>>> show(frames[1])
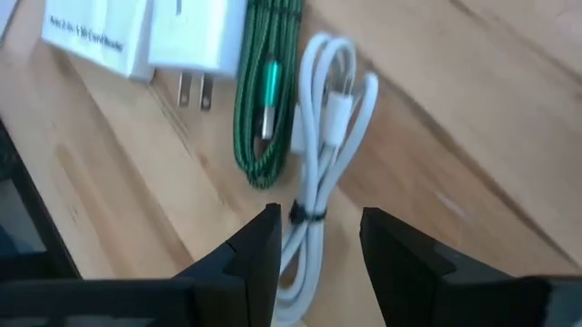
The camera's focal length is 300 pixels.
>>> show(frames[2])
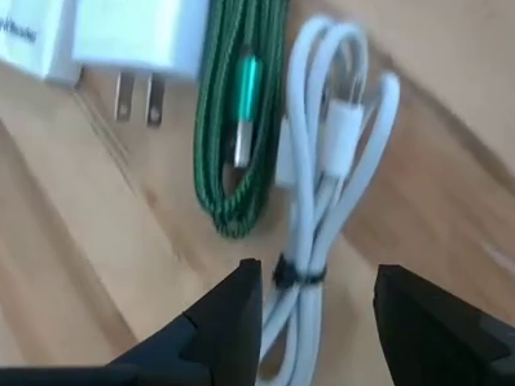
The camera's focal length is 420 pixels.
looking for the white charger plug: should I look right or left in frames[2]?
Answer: left
